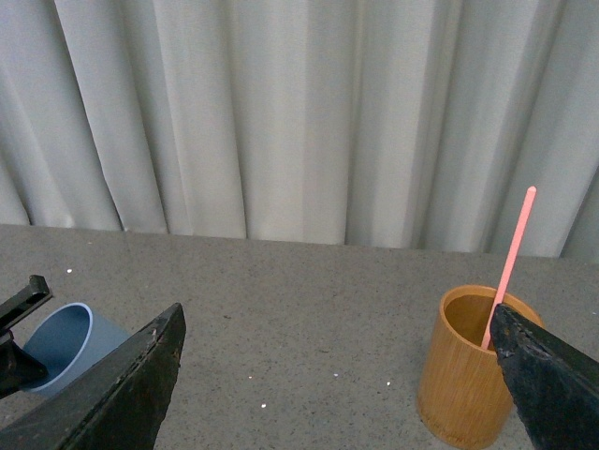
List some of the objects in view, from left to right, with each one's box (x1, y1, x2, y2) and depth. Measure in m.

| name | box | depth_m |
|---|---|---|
| orange cup | [417, 285, 544, 450] | 0.307 |
| pink stick | [481, 187, 536, 350] | 0.318 |

